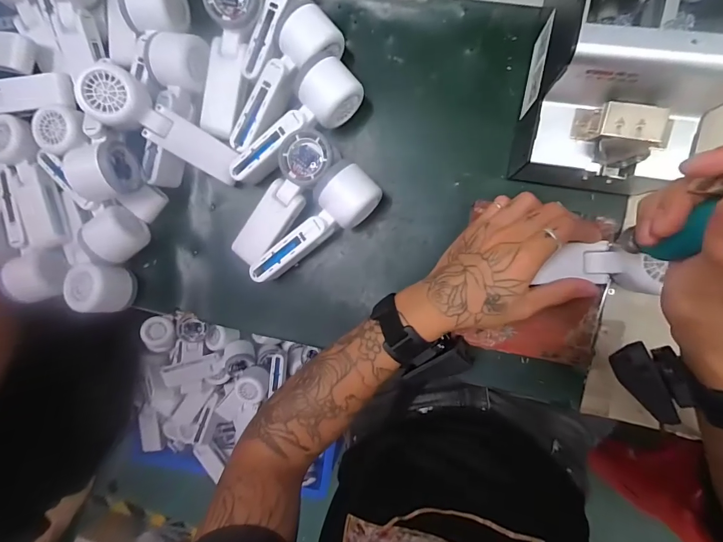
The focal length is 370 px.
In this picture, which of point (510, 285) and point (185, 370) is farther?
point (185, 370)

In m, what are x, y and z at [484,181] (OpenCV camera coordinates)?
(0.133, -0.097, 0.402)

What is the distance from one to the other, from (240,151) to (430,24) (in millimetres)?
246

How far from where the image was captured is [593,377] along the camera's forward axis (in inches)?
15.33

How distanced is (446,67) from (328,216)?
205mm

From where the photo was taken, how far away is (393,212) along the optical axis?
419mm

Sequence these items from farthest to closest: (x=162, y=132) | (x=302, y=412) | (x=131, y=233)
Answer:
(x=131, y=233), (x=162, y=132), (x=302, y=412)

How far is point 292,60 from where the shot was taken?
0.393 m

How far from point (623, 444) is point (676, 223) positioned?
0.809 metres

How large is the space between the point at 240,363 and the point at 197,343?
94mm

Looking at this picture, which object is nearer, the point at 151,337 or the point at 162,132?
the point at 162,132

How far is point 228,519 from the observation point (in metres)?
0.309

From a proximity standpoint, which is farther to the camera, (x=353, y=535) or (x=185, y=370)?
(x=185, y=370)

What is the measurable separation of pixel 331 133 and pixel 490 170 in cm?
17.9

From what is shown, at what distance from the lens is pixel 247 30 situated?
15.42 inches

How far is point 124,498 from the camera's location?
129.2cm

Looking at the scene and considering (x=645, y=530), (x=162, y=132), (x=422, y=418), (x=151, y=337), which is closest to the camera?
(x=162, y=132)

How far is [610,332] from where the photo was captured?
38.6 cm

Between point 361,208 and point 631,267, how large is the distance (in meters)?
0.248

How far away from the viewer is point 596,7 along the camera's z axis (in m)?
0.335

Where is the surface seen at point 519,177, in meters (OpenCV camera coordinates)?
(0.168, -0.099, 0.396)

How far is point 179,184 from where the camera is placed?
1.471 ft

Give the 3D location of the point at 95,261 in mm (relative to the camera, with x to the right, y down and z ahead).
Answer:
(-304, -11, 424)
